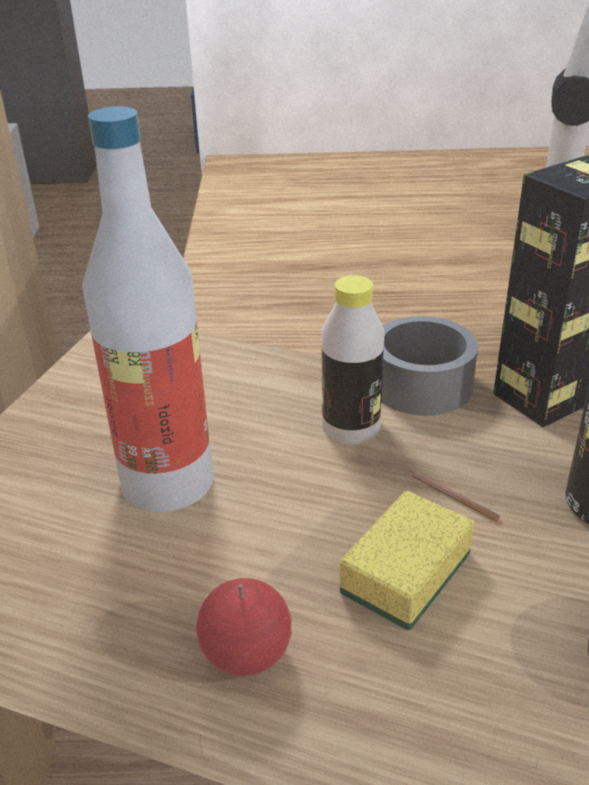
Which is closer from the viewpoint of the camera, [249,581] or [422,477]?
[249,581]

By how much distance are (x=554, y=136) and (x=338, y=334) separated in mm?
473

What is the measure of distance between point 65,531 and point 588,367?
46.0 centimetres

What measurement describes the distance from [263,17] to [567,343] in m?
0.77

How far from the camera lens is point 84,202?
3484 mm

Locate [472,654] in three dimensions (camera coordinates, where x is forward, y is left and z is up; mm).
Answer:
(546, -116, -171)

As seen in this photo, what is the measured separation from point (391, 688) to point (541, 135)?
1.03 metres

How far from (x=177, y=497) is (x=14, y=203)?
2.821ft

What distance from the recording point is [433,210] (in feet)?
3.71

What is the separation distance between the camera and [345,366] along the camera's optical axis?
680 millimetres

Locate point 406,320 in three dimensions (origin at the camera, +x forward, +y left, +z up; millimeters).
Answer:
(801, -107, 69)

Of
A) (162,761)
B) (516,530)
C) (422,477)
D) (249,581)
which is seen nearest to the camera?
(162,761)

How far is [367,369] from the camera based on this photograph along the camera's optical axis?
684 millimetres

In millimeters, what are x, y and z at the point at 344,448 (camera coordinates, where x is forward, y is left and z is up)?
(721, -43, -49)

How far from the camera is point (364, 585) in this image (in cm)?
56.7

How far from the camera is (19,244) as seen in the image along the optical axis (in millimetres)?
1357

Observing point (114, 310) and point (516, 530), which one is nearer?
point (114, 310)

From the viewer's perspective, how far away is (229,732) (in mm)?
505

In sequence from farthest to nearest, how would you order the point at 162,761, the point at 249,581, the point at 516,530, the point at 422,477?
1. the point at 422,477
2. the point at 516,530
3. the point at 249,581
4. the point at 162,761

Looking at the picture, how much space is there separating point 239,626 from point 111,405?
200 millimetres

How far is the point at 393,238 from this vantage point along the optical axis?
1060 mm

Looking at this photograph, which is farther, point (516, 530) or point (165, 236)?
point (516, 530)

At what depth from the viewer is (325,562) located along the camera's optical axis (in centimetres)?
61.5
